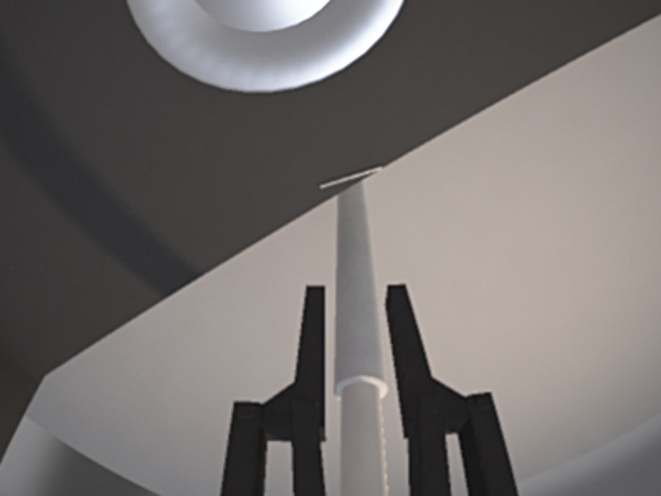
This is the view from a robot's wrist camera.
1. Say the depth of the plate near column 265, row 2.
28.4 cm
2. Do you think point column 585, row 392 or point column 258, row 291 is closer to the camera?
point column 258, row 291
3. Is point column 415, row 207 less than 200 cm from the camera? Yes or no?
yes
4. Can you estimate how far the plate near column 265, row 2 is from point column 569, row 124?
121.8 cm
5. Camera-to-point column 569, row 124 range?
108.2 cm
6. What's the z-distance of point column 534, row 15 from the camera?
28.0 cm
